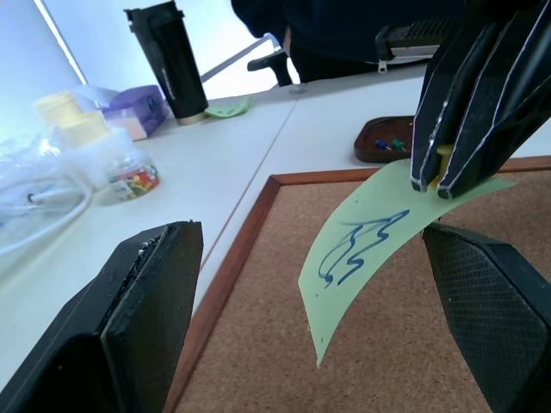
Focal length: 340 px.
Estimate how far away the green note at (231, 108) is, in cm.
62.6
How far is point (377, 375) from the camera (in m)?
0.17
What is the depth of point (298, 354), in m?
0.19
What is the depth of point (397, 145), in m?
0.34
